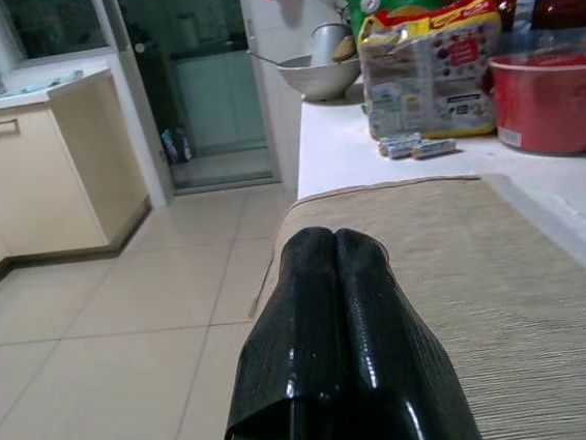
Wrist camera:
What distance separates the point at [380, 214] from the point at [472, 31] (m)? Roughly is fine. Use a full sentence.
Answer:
The distance of the point at [380, 214] from the point at [472, 31] is about 0.24 metres.
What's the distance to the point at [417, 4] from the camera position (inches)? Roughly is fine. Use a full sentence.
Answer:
Along the camera's viewing axis, the point at [417, 4] is 20 inches out.
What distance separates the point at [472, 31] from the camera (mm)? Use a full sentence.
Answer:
The camera is separated from the point at [472, 31] by 426 millimetres.
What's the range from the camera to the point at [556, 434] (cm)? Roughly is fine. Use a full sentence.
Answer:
The camera sees the point at [556, 434] at a depth of 16 centimetres.
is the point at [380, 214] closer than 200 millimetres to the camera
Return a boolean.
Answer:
false
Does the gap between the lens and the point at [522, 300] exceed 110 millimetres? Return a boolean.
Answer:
true
